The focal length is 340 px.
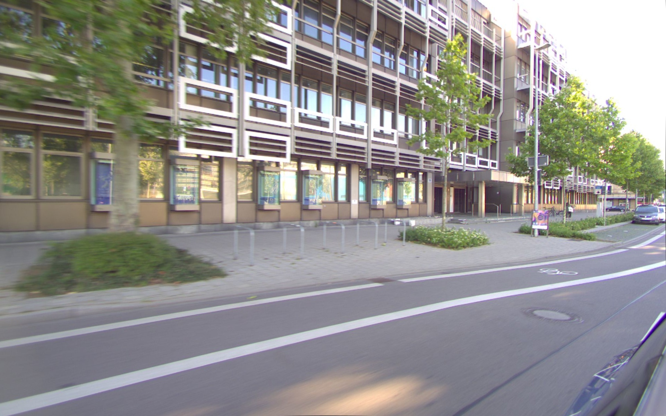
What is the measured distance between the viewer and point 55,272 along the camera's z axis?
19.9 feet

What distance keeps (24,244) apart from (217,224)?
6.14 metres

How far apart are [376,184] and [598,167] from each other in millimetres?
21868

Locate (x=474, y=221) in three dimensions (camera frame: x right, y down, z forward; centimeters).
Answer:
(961, 109, 2271)

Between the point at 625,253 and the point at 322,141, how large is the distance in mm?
12220

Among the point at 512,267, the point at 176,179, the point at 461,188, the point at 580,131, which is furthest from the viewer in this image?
the point at 461,188

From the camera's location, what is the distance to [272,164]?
16396 millimetres

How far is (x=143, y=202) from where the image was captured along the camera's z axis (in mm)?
12570

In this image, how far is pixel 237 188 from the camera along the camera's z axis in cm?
1496

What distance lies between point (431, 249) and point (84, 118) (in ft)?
37.7

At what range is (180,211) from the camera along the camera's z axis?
1341 cm

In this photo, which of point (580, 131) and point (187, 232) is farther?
point (580, 131)

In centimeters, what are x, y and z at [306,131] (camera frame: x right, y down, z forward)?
(-102, -322, 1598)

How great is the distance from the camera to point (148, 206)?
41.5 feet

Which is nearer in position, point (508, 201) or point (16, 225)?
point (16, 225)

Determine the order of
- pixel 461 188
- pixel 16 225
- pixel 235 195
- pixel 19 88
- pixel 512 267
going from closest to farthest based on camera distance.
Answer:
pixel 19 88 < pixel 512 267 < pixel 16 225 < pixel 235 195 < pixel 461 188

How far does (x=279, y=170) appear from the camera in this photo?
52.0 feet

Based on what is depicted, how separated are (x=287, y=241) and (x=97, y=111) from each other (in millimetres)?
7039

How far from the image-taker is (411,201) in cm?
2275

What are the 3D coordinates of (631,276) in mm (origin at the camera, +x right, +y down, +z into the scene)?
(6642, 1529, 7553)

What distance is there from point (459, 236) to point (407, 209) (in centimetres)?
1026

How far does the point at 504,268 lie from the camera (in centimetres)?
862

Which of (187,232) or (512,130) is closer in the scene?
(187,232)
